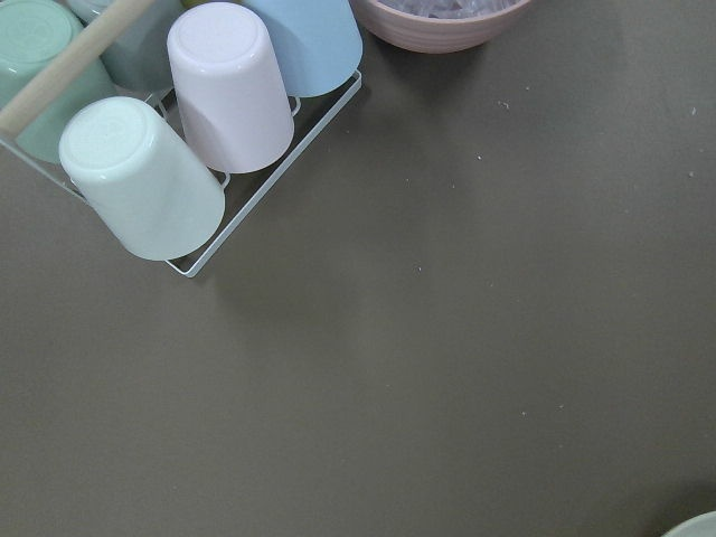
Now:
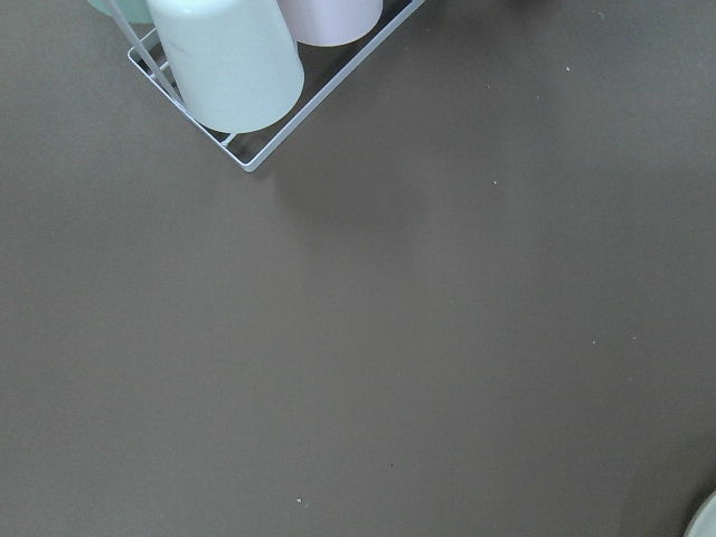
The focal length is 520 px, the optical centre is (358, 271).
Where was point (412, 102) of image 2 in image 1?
[338, 200]
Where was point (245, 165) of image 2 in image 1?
[185, 273]
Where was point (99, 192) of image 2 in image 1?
[49, 309]
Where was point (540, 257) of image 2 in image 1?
[467, 337]
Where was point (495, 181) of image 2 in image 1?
[420, 268]
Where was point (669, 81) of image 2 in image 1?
[573, 161]
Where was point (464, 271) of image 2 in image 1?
[398, 355]
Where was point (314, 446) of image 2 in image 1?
out of view
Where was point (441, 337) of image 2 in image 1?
[380, 421]
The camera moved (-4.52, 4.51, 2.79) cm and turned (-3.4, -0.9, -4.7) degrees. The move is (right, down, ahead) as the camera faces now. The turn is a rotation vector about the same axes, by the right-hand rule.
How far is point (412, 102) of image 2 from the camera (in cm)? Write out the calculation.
In image 1: (338, 200)
Lens distortion: small
With the camera's turn undone = (338, 200) rotated by (3.4, 0.9, 4.7) degrees = (353, 167)
Disparity in y = 167 - 102 = 65 px
Pixels from centre = 167 - 271 = -104 px
Depth = (focal length × move down - pixels from centre × move ahead) / disparity = (520 × 4.51 - (-104) × 2.79) / 65 = (2345.2 - (-290.16)) / 65 = 2635.36 / 65 = 40.5 cm
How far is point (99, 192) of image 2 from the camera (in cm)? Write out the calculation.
In image 1: (49, 309)
Lens distortion: small
With the camera's turn undone = (49, 309) rotated by (3.4, 0.9, 4.7) degrees = (59, 253)
Disparity in y = 253 - 192 = 61 px
Pixels from centre = 253 - 271 = -18 px
Depth = (focal length × move down - pixels from centre × move ahead) / disparity = (520 × 4.51 - (-18) × 2.79) / 61 = (2345.2 - (-50.22)) / 61 = 2395.42 / 61 = 39.3 cm
